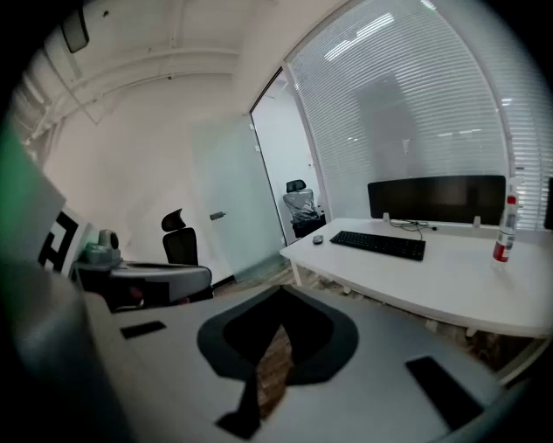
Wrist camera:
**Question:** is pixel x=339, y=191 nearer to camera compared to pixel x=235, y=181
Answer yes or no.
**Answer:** yes

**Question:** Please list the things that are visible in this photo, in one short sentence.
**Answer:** A desk, a keyboard, a mouse, a bottle, a dark screen or panel, office chairs, a glass door and window blinds are visible.

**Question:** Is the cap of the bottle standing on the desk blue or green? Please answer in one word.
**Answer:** Red.

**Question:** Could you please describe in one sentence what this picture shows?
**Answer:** The picture shows a wide-angle view of an office with a white desk, office chairs, an open glass door and a window with blinds, with part of a grey and black device in the foreground.

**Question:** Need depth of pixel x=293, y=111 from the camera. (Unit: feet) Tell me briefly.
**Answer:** Around 7.7 ft.

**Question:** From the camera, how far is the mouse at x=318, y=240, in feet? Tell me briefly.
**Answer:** 2.4 ft, roughly.

